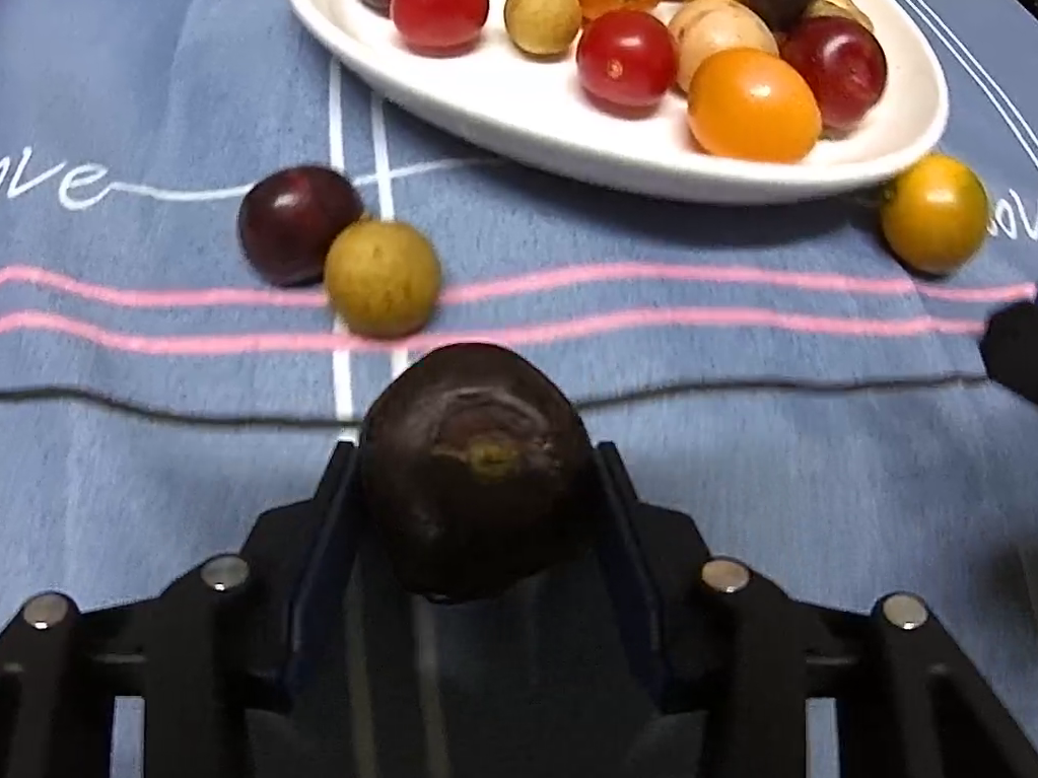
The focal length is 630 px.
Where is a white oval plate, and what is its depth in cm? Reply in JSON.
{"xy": [575, 151], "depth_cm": 13.4}
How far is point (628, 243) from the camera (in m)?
0.16
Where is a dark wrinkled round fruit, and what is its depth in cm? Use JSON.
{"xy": [479, 516], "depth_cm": 10.0}
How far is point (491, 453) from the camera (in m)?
0.10
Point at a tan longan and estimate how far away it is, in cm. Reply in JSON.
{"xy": [383, 278], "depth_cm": 12.9}
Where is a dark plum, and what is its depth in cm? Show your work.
Position in the image: (298, 222)
Opposite edges: (259, 275), (328, 166)
Apparent size = √((328 - 259)² + (275 - 166)²) = 129 px
Actual size ≈ 3.1 cm
Distance from the camera = focal length × actual size / apparent size = 630 × 3.1 / 129 = 15.1 cm
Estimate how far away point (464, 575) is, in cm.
9.9
